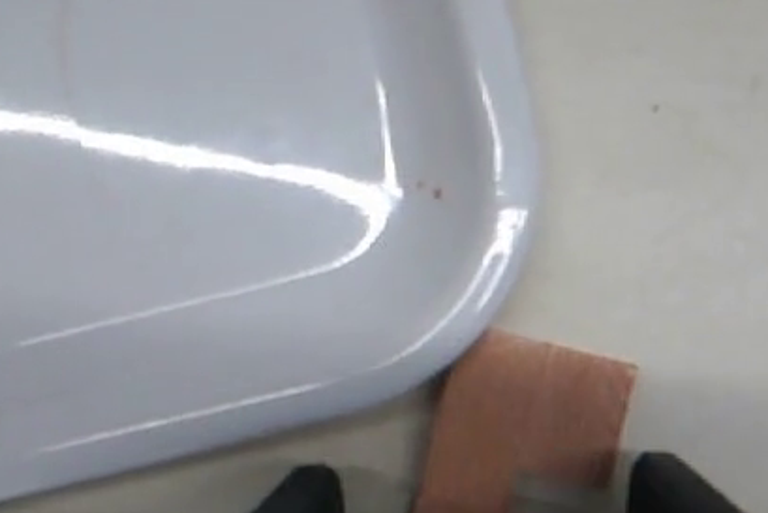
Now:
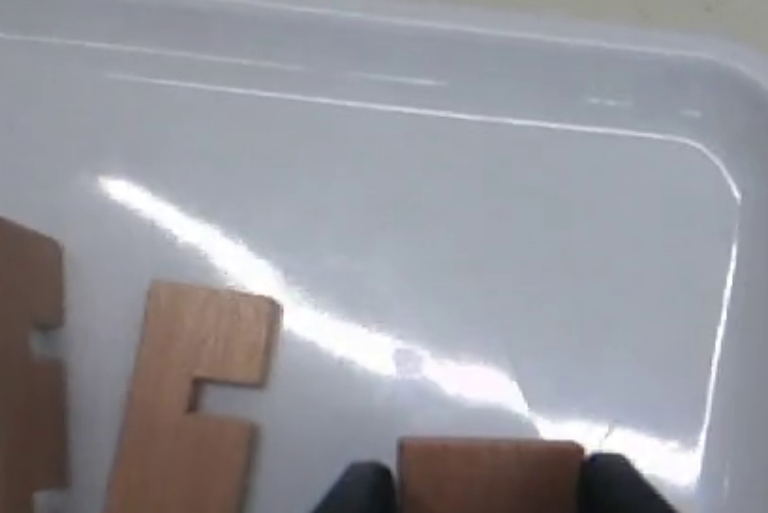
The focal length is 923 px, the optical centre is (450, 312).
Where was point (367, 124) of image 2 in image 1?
out of view
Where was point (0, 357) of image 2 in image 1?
out of view
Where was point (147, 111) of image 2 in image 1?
out of view
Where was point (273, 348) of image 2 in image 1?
out of view
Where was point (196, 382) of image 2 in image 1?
out of view
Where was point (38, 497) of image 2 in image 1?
out of view
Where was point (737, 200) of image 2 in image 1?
out of view
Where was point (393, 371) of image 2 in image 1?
out of view
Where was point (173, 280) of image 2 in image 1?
out of view
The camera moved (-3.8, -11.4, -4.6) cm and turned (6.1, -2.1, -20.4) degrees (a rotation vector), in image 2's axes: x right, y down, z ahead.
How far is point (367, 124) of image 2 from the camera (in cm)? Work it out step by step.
Match in image 1: out of view, so can't triangulate
Estimated depth ≈ 20.5 cm
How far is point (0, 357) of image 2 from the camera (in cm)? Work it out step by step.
Match in image 1: out of view, so can't triangulate
Estimated depth ≈ 17.1 cm
